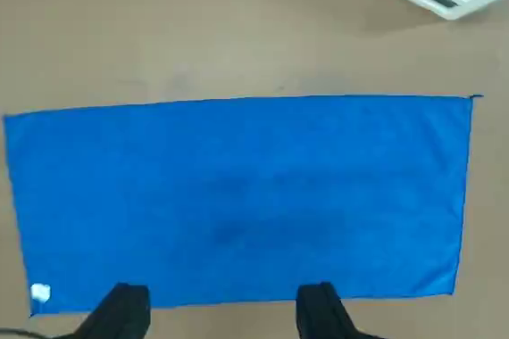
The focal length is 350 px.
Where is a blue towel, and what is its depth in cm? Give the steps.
Position in the image: (207, 202)
Endpoints: (16, 211), (464, 191)
Span in pixels = √((464 − 16)² + (211 − 191)²) = 448 px
Real span ≈ 74.2 cm
Depth = focal length × real span ÷ span in pixels = 350 × 74.2 ÷ 448 = 58.0 cm
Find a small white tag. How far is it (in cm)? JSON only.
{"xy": [39, 289], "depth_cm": 58.9}
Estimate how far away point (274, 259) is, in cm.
58.5
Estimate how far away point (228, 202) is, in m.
0.566
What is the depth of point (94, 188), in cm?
55.8
